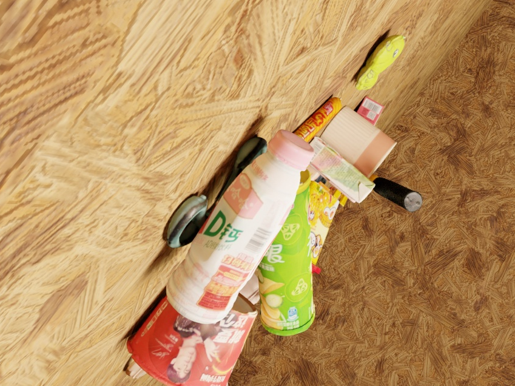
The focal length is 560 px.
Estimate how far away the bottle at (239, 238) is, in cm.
52.8
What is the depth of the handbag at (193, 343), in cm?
86.4
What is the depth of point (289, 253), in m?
0.638
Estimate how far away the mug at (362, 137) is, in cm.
94.2
